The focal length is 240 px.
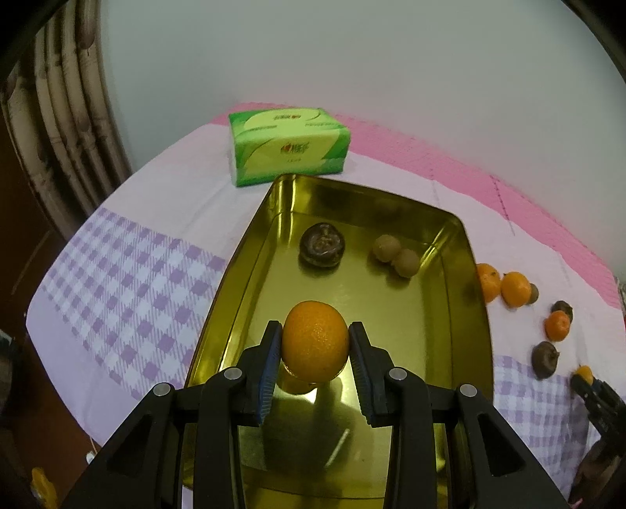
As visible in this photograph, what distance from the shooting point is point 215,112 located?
0.488 meters

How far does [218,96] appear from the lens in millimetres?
449

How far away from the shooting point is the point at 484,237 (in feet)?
0.854

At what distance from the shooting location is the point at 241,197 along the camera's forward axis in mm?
244

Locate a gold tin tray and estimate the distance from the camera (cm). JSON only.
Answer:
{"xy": [475, 313], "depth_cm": 14.8}

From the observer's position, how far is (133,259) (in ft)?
0.607

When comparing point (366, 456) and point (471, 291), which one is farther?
point (471, 291)

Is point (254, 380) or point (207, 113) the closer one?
point (254, 380)

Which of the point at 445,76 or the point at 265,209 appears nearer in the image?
the point at 265,209

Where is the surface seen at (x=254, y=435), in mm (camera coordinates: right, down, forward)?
(-38, 109, 123)

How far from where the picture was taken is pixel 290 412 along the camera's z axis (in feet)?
0.442

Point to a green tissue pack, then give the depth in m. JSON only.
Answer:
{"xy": [288, 147], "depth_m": 0.235}

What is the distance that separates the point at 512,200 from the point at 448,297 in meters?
0.339

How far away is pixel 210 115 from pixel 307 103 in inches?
10.75

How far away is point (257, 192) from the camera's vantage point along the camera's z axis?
251 millimetres

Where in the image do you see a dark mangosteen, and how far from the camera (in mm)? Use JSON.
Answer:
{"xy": [321, 244], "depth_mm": 192}

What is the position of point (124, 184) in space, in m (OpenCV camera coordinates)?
(-0.269, -0.114, 0.249)

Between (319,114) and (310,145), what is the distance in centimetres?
6.1

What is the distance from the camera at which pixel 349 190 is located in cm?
20.3

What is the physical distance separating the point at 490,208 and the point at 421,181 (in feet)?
0.431
